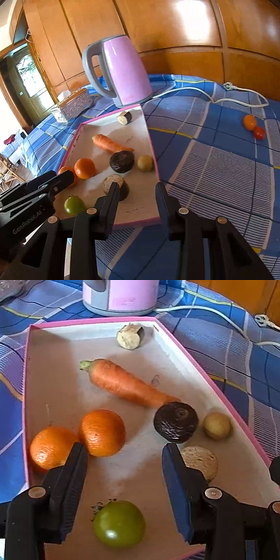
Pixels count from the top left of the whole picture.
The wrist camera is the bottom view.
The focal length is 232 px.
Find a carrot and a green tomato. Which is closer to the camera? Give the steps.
Carrot: pixel (126, 385), depth: about 22.9 cm
Green tomato: pixel (119, 523), depth: about 12.2 cm
Comparison: 12.2 < 22.9
Closer: green tomato
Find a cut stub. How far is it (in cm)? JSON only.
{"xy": [201, 460], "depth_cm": 16.5}
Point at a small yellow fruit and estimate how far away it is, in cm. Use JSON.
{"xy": [217, 425], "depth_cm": 20.4}
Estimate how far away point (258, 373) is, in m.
0.328
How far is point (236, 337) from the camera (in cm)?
36.8
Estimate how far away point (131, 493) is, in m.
0.167
